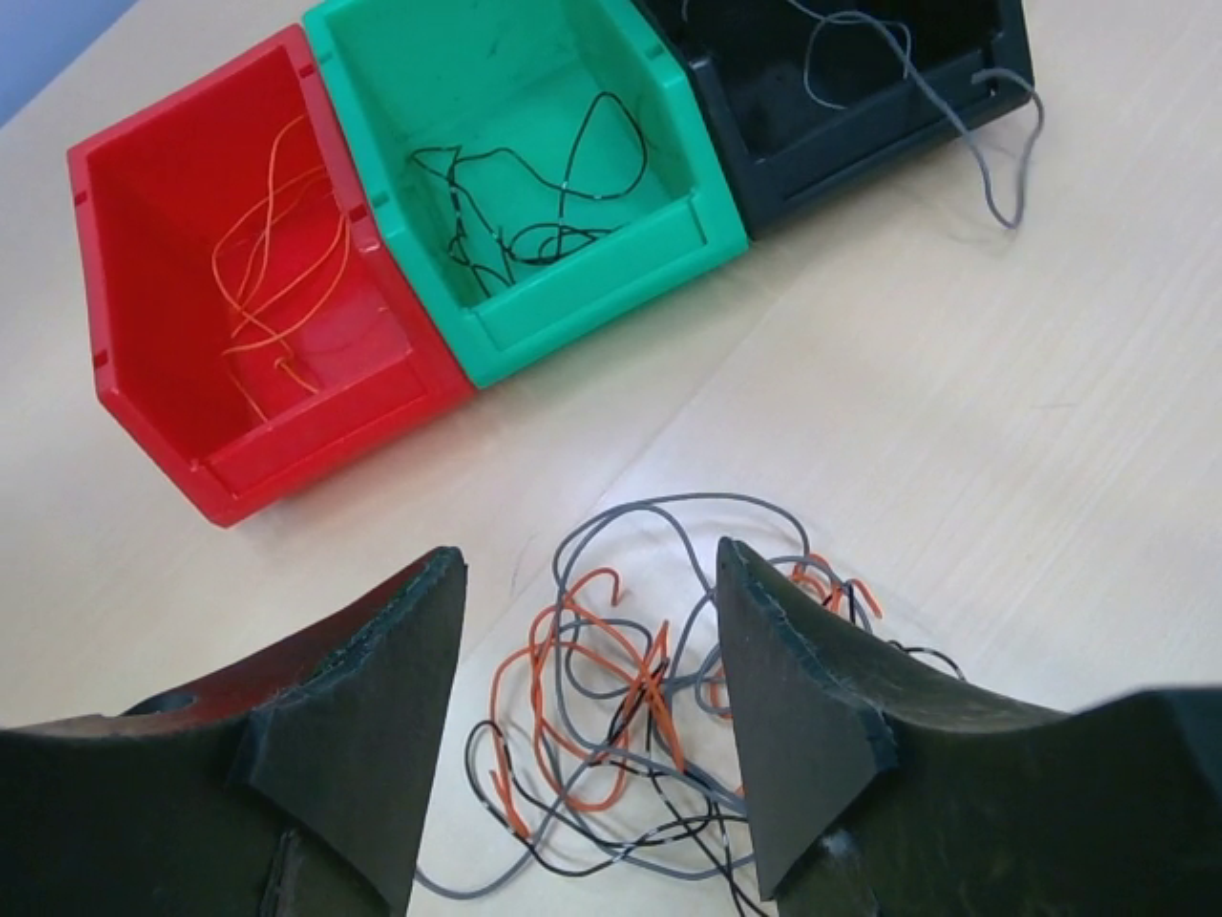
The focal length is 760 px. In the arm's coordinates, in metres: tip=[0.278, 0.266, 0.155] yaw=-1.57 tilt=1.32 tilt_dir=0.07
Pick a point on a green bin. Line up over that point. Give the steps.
Green bin: pixel (472, 77)
Going straight down, the gripper lands at: (693, 671)
Offset right in the picture: about -0.089 m
Offset up in the picture: about 0.282 m
Picture right, in the arm's axes = (cos(yaw), sin(yaw)) = (cos(-1.57), sin(-1.57)) = (0.001, -1.000)
Picture up, in the arm's axes = (-sin(yaw), cos(yaw)) = (1.000, 0.001)
Move = offset right * picture right + offset up * picture up = -0.089 * (0.001, -1.000) + 0.282 * (1.000, 0.001) = (0.282, 0.089) m
New position = tip + move = (0.278, 0.266) + (0.282, 0.089) = (0.560, 0.355) m
Distance to move = sqrt(0.282^2 + 0.089^2) = 0.296 m
Lined up before the move (within 0.02 m)? 0.296 >= 0.02, so no
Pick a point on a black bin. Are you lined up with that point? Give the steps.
Black bin: pixel (791, 151)
Going straight down, the gripper lands at: (693, 671)
Offset right in the picture: about 0.054 m
Offset up in the picture: about 0.176 m
Picture right, in the arm's axes = (cos(yaw), sin(yaw)) = (cos(-1.57), sin(-1.57)) = (0.001, -1.000)
Picture up, in the arm's axes = (-sin(yaw), cos(yaw)) = (1.000, 0.001)
Move = offset right * picture right + offset up * picture up = 0.054 * (0.001, -1.000) + 0.176 * (1.000, 0.001) = (0.176, -0.054) m
New position = tip + move = (0.278, 0.266) + (0.176, -0.054) = (0.454, 0.212) m
Distance to move = sqrt(0.176^2 + (-0.054)^2) = 0.184 m
Lined up (within 0.02 m)? 0.184 >= 0.02, so no
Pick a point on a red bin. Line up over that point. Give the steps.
Red bin: pixel (243, 190)
Going straight down, the gripper lands at: (693, 671)
Offset right in the picture: about -0.200 m
Offset up in the picture: about 0.228 m
Picture right, in the arm's axes = (cos(yaw), sin(yaw)) = (cos(-1.57), sin(-1.57)) = (0.001, -1.000)
Picture up, in the arm's axes = (-sin(yaw), cos(yaw)) = (1.000, 0.001)
Move = offset right * picture right + offset up * picture up = -0.200 * (0.001, -1.000) + 0.228 * (1.000, 0.001) = (0.228, 0.200) m
New position = tip + move = (0.278, 0.266) + (0.228, 0.200) = (0.506, 0.466) m
Distance to move = sqrt(0.228^2 + 0.200^2) = 0.303 m
Lined up before the move (within 0.02 m)? 0.303 >= 0.02, so no
